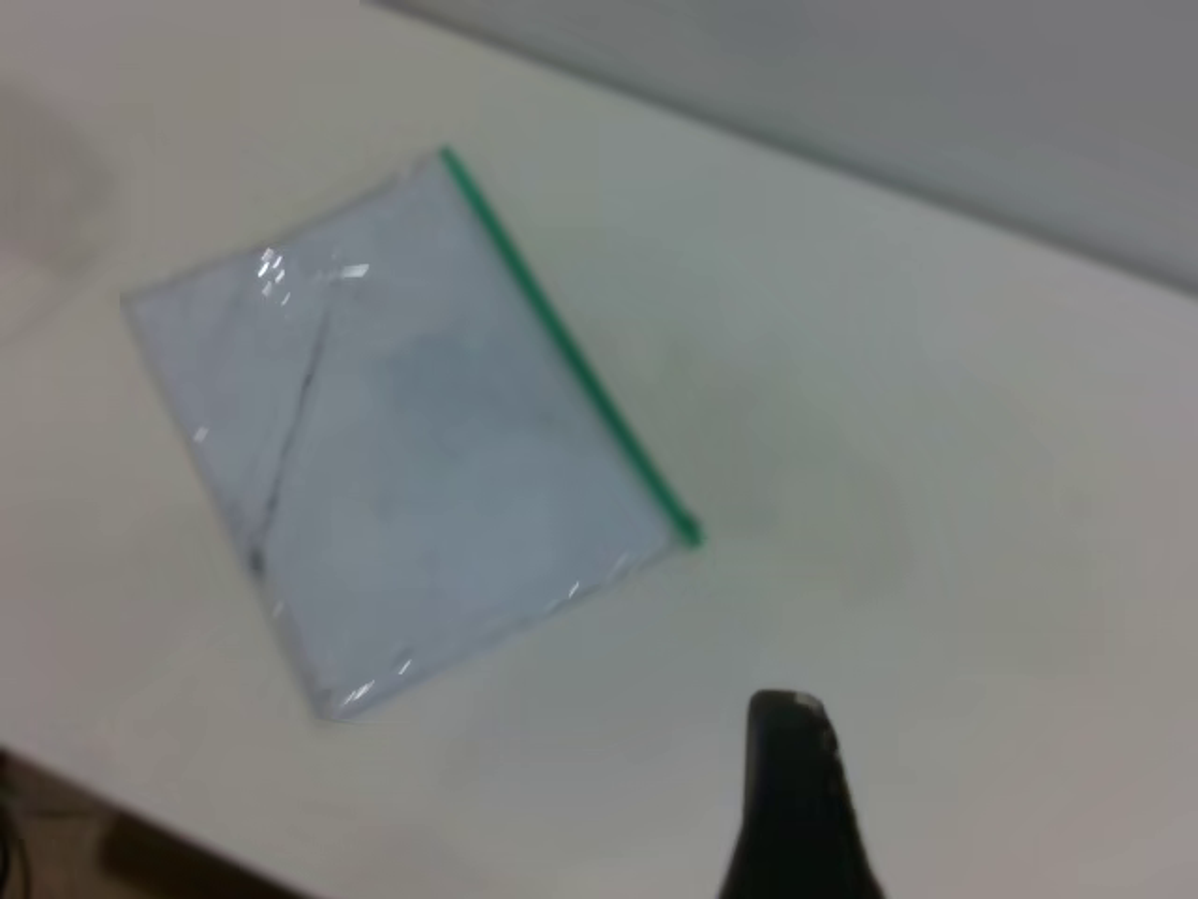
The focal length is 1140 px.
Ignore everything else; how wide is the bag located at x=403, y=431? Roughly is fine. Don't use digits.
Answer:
twenty-three centimetres
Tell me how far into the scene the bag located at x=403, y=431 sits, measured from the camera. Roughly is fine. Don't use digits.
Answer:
sixty-eight centimetres
